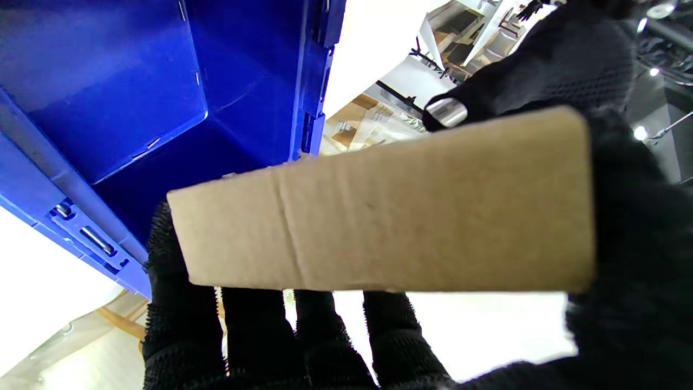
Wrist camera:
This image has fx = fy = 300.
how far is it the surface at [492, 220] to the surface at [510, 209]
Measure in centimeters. approximately 0.4cm
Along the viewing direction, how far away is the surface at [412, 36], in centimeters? approximately 82.5cm
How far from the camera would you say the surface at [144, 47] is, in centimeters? approximately 25.3cm
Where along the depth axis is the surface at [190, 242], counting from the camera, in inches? approximately 3.5in
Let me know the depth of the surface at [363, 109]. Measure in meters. approximately 1.268m
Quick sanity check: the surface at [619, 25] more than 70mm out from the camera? yes
